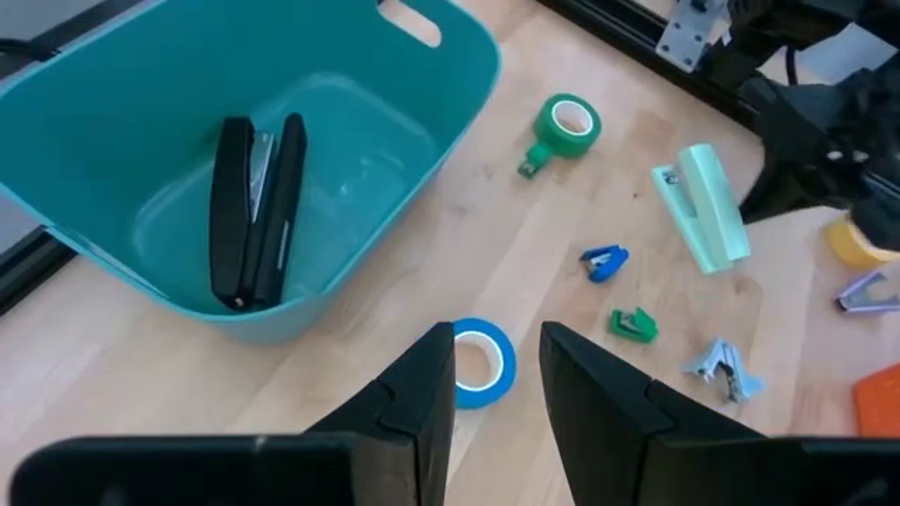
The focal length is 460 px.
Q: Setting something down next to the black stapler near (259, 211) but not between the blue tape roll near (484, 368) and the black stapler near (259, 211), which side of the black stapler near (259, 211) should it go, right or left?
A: left
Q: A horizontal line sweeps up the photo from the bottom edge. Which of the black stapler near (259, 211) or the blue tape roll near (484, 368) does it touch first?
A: the blue tape roll
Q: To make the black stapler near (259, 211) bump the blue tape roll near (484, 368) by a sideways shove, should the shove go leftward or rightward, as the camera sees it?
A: rightward
